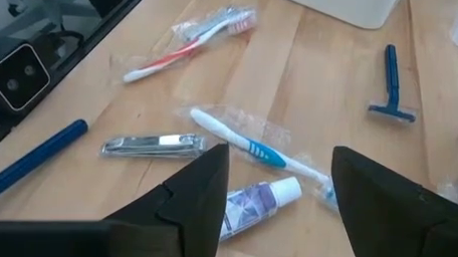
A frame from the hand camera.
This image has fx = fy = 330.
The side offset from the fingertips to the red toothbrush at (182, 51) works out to 3.4 in to the left.
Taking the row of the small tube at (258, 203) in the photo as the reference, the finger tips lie above it.
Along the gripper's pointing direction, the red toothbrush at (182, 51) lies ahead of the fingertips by 9.1 in.
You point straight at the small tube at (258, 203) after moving 0.4 in to the left and 3.2 in down.
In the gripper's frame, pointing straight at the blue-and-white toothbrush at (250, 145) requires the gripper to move down.
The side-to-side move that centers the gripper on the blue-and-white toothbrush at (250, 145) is 0.6 in to the left.
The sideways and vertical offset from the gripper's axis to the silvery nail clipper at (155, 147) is 3.5 in to the left and 2.5 in down.
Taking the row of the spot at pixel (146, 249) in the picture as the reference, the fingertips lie above it.
